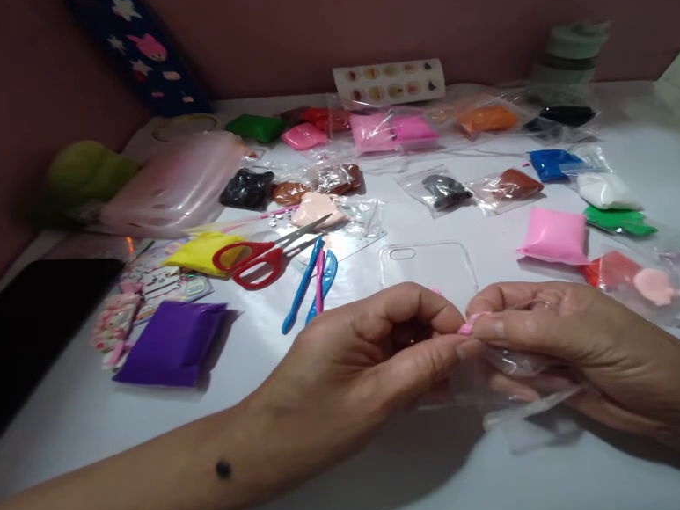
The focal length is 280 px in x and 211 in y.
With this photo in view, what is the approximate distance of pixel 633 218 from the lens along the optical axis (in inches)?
7.54

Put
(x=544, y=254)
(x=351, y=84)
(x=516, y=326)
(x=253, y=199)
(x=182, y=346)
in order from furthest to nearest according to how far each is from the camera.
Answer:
(x=351, y=84)
(x=253, y=199)
(x=182, y=346)
(x=544, y=254)
(x=516, y=326)

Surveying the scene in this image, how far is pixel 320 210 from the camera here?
0.899ft

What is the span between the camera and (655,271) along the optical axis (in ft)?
0.51

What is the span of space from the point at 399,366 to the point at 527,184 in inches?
9.58

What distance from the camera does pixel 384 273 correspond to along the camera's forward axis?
0.23 m

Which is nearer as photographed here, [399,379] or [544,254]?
[399,379]

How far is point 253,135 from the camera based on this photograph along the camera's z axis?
368 millimetres

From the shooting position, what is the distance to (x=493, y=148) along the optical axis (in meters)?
0.29

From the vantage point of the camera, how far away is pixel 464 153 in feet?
0.98

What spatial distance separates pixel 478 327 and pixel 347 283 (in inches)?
5.18

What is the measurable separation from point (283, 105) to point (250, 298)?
1.269ft

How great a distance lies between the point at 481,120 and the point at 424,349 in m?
0.34

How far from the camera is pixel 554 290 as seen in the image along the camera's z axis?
0.13 m

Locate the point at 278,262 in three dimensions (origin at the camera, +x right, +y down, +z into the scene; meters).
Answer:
(-0.048, 0.008, 0.262)

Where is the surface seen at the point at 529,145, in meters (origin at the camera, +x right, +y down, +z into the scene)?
(0.223, -0.175, 0.277)

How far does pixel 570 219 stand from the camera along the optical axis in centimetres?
19.2

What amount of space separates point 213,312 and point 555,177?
0.34 metres

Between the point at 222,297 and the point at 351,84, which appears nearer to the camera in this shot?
the point at 222,297

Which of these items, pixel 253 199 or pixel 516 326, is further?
pixel 253 199

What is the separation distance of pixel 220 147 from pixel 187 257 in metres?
0.17

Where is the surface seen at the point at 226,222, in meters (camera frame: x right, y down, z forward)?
(-0.106, -0.044, 0.315)

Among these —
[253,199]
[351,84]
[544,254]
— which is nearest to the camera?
[544,254]
